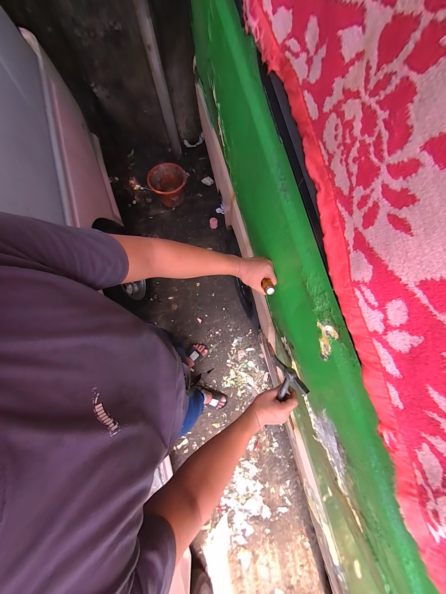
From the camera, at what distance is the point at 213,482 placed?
13.98 inches

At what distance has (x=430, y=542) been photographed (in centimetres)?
22.5

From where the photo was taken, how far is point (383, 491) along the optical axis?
0.30 m

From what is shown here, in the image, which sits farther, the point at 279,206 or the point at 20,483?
the point at 279,206

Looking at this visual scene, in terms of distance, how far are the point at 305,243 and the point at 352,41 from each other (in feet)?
0.71

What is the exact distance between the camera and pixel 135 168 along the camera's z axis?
1499 millimetres

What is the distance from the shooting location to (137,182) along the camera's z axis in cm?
150.6

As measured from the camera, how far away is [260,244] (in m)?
0.55

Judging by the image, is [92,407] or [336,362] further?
[336,362]

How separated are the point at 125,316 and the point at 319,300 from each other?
324mm

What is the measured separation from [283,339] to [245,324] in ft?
2.61

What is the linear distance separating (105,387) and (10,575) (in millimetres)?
122

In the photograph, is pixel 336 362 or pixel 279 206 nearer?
pixel 336 362

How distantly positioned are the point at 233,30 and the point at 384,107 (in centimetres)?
40.4

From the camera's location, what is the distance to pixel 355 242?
0.23 meters

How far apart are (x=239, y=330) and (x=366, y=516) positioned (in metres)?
1.00

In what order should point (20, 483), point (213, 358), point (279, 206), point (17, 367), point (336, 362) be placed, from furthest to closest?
1. point (213, 358)
2. point (279, 206)
3. point (336, 362)
4. point (17, 367)
5. point (20, 483)

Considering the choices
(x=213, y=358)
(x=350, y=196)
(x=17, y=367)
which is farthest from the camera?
(x=213, y=358)

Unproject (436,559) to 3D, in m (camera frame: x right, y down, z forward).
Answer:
(0.250, 0.308, 0.225)

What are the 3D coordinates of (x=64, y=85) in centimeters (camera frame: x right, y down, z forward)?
(-81.7, -109.1, 99.1)

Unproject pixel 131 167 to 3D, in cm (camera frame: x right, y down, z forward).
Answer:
(-70.4, -99.9, 148.3)

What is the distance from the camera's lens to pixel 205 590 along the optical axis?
101.1 centimetres

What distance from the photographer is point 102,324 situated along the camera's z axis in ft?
0.77
